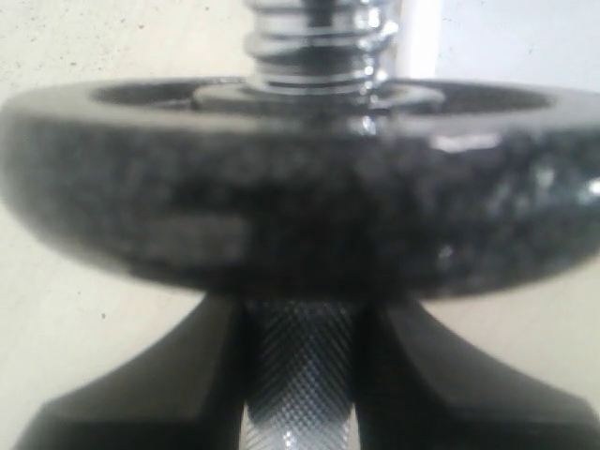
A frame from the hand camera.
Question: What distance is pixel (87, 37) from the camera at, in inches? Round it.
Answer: 7in

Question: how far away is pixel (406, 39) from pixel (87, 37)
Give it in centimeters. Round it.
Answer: 13cm

